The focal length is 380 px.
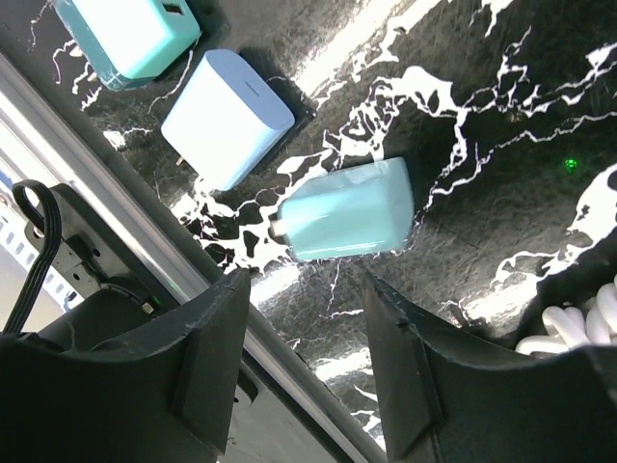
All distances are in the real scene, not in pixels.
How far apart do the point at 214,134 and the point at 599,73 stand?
0.14m

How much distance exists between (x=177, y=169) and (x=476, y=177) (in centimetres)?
15.1

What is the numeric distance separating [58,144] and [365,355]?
232mm

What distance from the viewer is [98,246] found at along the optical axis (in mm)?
250

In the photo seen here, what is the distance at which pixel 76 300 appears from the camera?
1.004ft

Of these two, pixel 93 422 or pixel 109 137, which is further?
pixel 109 137

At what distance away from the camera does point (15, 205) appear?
26.8 centimetres

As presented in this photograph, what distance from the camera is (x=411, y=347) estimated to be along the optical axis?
82 mm

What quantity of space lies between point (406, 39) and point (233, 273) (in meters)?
0.11

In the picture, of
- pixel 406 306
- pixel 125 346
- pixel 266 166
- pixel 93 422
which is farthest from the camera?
pixel 266 166

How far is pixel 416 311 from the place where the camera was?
0.10 metres

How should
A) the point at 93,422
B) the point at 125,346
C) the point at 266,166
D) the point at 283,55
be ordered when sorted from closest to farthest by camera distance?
1. the point at 93,422
2. the point at 125,346
3. the point at 283,55
4. the point at 266,166

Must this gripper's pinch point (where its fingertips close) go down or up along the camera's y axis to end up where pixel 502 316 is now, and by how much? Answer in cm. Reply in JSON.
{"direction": "down", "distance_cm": 1.9}

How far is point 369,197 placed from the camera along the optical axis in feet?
0.42

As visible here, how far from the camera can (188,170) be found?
0.667ft

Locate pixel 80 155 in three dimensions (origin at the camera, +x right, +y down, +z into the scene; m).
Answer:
(-0.149, -0.052, 0.242)

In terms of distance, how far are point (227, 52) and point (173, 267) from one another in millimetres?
152

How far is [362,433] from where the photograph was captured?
0.843 feet

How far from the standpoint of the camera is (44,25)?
7.64 inches

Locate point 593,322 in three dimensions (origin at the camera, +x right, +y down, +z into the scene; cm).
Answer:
(10.8, 3.3, 14.1)

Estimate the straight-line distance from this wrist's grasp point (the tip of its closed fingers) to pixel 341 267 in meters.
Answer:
0.05

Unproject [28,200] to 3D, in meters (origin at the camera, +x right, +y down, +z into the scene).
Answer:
(-0.176, -0.022, 0.232)

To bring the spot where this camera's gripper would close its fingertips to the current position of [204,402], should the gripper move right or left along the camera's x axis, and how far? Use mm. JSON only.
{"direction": "left", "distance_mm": 25}

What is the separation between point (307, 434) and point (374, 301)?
0.639ft

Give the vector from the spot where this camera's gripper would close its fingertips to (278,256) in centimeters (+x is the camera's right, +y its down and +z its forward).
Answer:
(-1.6, -0.8, 5.9)

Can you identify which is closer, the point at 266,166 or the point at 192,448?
the point at 192,448

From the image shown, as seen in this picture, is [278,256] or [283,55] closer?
[283,55]
